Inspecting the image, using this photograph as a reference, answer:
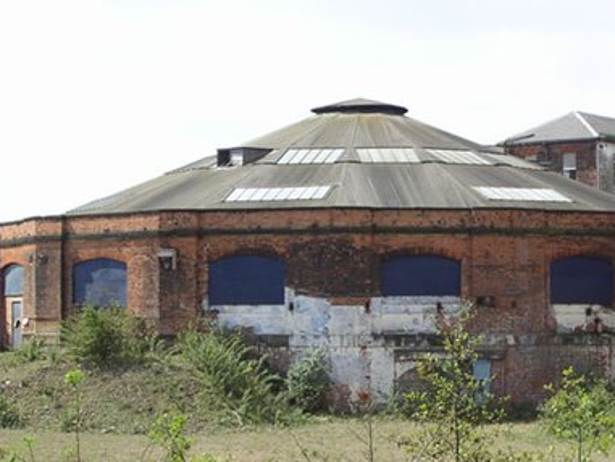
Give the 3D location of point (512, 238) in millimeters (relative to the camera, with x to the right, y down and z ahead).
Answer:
(5308, 188, 33118)

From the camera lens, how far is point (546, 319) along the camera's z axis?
109 feet

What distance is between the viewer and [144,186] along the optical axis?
41630mm

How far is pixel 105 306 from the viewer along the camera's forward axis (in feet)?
117

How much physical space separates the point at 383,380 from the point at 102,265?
8744 mm

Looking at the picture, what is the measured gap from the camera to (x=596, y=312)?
110ft

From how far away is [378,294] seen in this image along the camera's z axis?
3274cm

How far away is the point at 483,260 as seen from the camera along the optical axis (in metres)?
32.9

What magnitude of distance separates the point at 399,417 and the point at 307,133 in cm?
1329

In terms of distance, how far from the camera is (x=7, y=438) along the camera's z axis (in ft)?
87.4

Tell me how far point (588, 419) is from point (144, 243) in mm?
24667

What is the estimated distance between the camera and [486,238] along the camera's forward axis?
33.0 m

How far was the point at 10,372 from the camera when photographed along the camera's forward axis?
32.4m

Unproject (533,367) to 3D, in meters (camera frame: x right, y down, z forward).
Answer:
(5.78, 3.49, 32.69)

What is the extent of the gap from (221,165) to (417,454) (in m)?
29.6

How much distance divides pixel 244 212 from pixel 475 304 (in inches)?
254

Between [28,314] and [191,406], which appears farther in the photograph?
[28,314]

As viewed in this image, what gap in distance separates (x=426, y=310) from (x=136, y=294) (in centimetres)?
787

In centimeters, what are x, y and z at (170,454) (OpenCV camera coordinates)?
(-103, 168, 969)

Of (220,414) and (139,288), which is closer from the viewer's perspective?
(220,414)

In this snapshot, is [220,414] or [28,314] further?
[28,314]
